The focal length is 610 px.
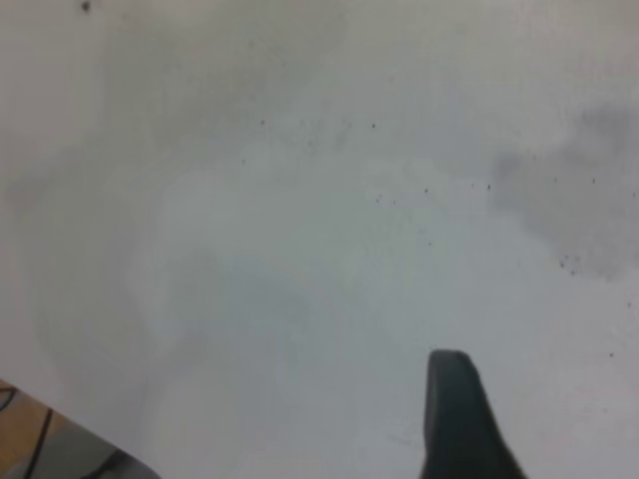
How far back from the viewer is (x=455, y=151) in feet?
0.715

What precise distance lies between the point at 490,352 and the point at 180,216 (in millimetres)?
147

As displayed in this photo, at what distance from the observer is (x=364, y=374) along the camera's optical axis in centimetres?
26.9

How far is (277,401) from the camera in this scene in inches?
11.63

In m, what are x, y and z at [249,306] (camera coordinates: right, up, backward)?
(-0.030, -0.029, -0.281)

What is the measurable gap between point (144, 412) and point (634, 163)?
0.883 ft

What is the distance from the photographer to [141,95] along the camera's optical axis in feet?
0.862

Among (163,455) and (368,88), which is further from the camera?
(163,455)

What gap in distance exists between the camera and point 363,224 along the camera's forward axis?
243mm

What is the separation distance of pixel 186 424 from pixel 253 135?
16.8 centimetres

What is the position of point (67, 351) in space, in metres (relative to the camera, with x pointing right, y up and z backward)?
(-0.139, -0.060, -0.345)

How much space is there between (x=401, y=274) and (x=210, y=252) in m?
0.090

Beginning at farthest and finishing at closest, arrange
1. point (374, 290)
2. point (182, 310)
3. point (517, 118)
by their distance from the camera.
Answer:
point (182, 310), point (374, 290), point (517, 118)

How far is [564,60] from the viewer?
194mm

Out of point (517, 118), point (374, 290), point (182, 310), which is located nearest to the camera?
point (517, 118)

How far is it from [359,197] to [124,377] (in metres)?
0.179

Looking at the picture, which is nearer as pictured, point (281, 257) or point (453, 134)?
point (453, 134)

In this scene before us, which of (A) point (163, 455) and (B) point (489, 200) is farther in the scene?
(A) point (163, 455)

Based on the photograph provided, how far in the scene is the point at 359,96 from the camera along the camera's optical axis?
22.5 cm

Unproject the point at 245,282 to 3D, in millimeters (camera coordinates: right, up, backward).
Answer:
(-32, -18, -277)

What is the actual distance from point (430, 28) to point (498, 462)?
0.160 m

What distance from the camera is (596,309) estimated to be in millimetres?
219

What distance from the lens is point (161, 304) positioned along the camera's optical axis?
11.92 inches
